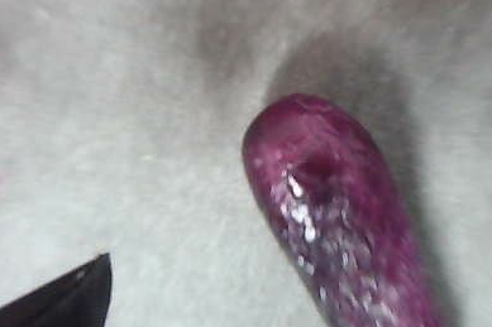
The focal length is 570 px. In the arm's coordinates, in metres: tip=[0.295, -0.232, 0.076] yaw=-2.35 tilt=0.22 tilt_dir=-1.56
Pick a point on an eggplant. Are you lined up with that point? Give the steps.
Eggplant: at (343, 255)
Spot straight below the gripper: (292, 231)
Gap right in the picture: about 0.015 m
Gap up in the picture: about -0.008 m
Picture right, in the arm's axes = (cos(yaw), sin(yaw)) = (cos(-2.35), sin(-2.35)) = (-0.703, -0.711)
Picture up, in the arm's axes = (-sin(yaw), cos(yaw)) = (0.711, -0.703)
Move = gap right * picture right + gap up * picture up = 0.015 * (-0.703, -0.711) + (-0.008) * (0.711, -0.703) = (-0.016, -0.005) m
Goal = tip + move = (0.295, -0.232) + (-0.016, -0.005) = (0.279, -0.237) m
Length of the move = sqrt((-0.016)^2 + (-0.005)^2) = 0.017 m
Lined up (within 0.02 m)? 0.017 < 0.02, so yes
